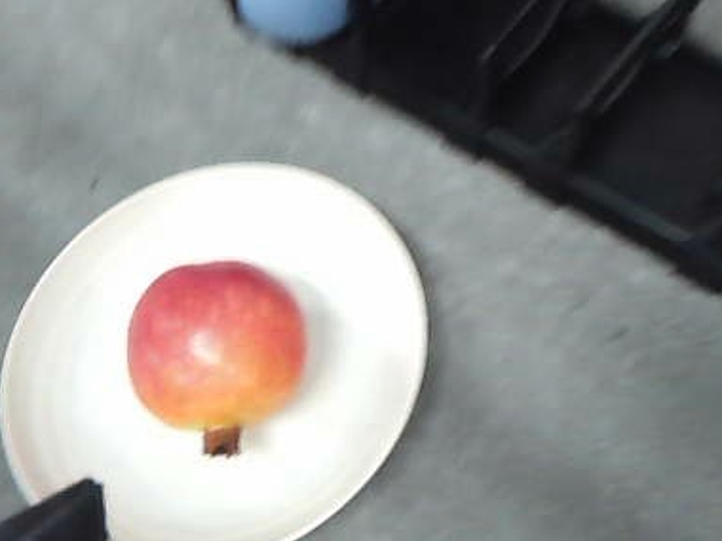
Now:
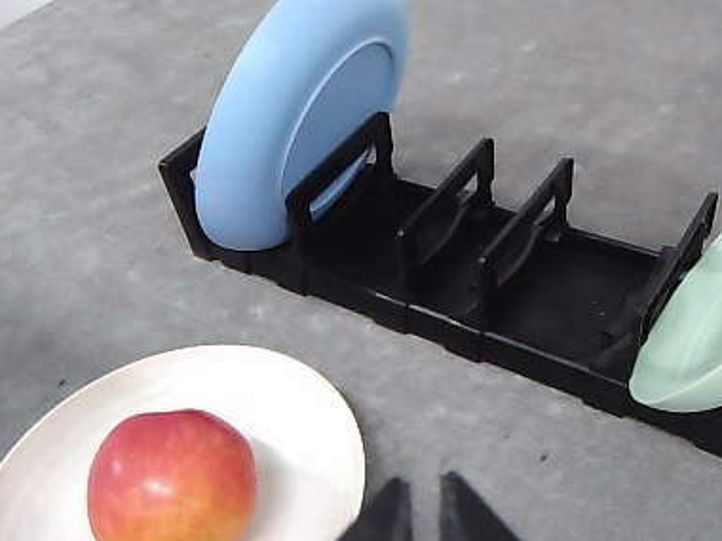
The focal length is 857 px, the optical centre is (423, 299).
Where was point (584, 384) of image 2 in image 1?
[677, 254]
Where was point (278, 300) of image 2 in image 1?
[334, 101]
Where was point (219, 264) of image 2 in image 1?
[267, 43]
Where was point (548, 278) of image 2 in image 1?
[651, 104]
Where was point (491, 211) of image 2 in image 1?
[593, 5]
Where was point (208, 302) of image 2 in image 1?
[251, 95]
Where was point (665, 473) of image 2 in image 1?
out of view
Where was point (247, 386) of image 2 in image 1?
[297, 216]
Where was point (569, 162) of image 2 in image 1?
out of view
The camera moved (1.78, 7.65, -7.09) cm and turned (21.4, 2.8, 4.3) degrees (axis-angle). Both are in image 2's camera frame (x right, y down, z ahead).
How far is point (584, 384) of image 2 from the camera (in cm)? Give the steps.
Match in image 1: (677, 254)
Lens distortion: small
Corrected for the turn = (677, 254) rotated by (-21.4, -2.8, -4.3) degrees = (651, 563)
Parallax in y = 563 - 384 = 179 px
Pixels from centre = 563 - 299 = 264 px
Depth = (focal length · move down - pixels from centre · move ahead) / parallax = (857 · 7.65 - 264 · (-7.09)) / 179 = (6556.05 - (-1871.76)) / 179 = 8427.81 / 179 = 47.1 cm
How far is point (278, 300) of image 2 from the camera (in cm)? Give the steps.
Match in image 1: (334, 101)
Lens distortion: small
Corrected for the turn = (334, 101) rotated by (-21.4, -2.8, -4.3) degrees = (290, 434)
Parallax in y = 434 - 300 = 134 px
Pixels from centre = 434 - 299 = 135 px
Depth = (focal length · move down - pixels from centre · move ahead) / parallax = (857 · 7.65 - 135 · (-7.09)) / 134 = (6556.05 - (-957.15)) / 134 = 7513.2 / 134 = 56.1 cm
